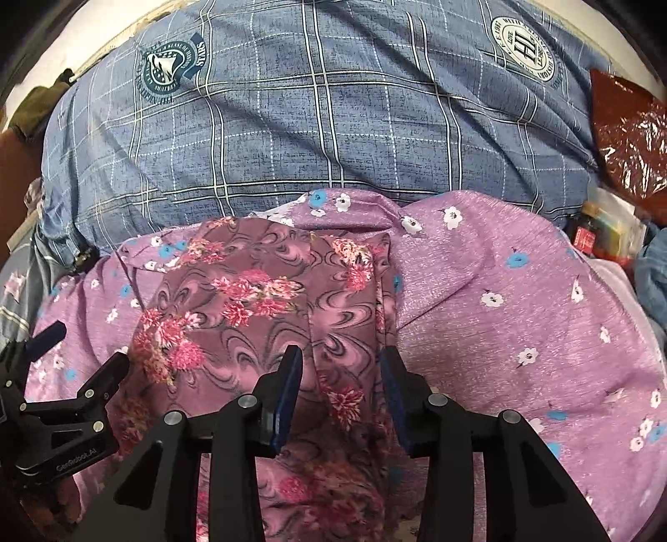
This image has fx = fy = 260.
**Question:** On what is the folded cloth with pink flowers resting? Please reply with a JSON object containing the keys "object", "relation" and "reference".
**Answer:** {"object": "folded cloth with pink flowers", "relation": "on", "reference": "light purple fabric with white and blue flowers"}

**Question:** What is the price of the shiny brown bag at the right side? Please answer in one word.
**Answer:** Unknown

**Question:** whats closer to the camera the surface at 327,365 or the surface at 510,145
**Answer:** The surface at 327,365 is the nearer one.

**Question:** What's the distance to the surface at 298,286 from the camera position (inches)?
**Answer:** The depth is 7.3 inches.

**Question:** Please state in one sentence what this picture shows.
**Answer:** The picture shows black gripper jaws in front of a folded maroon floral cloth lying on a purple flower-patterned fabric, with a blue plaid bundle behind it.

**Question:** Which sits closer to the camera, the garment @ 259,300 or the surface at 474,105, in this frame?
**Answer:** The garment @ 259,300 is closer.

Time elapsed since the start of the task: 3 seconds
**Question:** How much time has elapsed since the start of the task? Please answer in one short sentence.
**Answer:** The elapsed time is 3 seconds.

